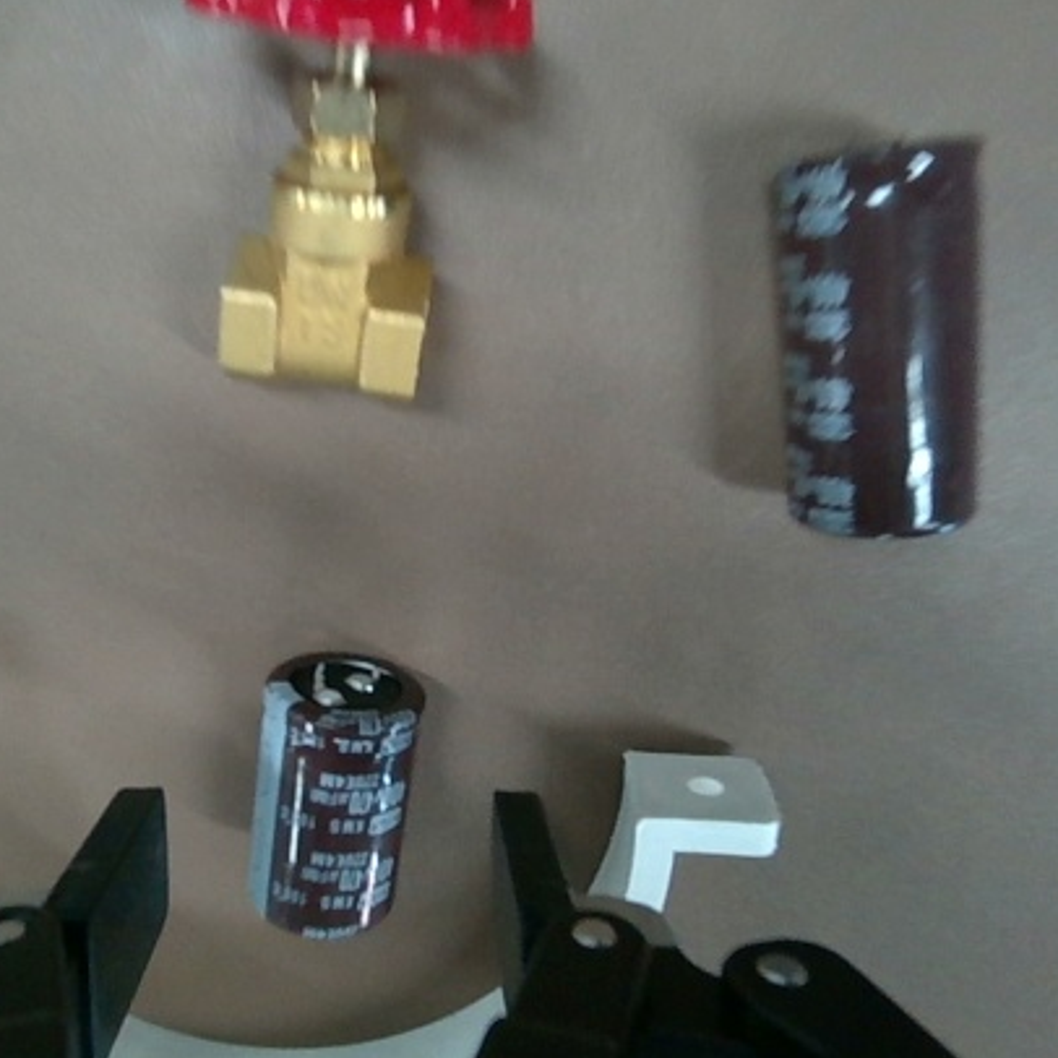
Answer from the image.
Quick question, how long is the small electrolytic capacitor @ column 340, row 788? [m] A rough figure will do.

0.05

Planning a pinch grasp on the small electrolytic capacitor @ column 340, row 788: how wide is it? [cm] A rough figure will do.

3

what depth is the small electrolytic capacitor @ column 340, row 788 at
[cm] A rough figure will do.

18

